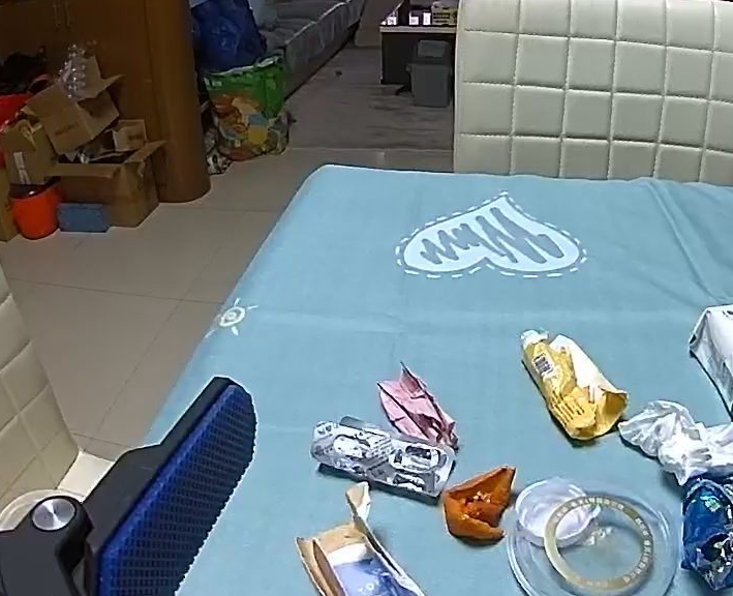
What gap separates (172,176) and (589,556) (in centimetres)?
227.5

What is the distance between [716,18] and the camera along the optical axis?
62.7cm

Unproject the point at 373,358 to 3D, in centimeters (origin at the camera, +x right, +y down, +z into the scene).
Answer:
(0.4, 4.2, 44.0)

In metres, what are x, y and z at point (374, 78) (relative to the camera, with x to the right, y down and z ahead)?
(0.023, -1.293, 3.625)

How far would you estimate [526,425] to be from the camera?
1.228 ft

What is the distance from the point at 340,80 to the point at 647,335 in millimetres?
3438

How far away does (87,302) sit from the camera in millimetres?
1850

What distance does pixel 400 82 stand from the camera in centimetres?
327.9

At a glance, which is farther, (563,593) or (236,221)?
(236,221)

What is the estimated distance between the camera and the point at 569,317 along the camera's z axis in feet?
1.508

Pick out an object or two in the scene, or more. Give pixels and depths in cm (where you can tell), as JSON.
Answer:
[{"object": "orange peel", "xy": [480, 504], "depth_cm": 31.0}, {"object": "blue tablecloth", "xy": [612, 261], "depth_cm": 51.8}, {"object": "round clear lid", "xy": [591, 545]}, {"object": "yellow wrapper", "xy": [571, 382], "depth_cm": 37.2}]

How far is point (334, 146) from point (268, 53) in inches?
20.89

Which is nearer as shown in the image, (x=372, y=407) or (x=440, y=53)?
(x=372, y=407)

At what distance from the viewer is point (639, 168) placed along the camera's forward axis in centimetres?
73.4

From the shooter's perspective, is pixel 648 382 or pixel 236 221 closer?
pixel 648 382

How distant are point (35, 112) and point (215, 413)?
7.663 ft

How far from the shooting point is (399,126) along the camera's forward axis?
2.927 metres

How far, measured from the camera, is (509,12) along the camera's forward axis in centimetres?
68.5
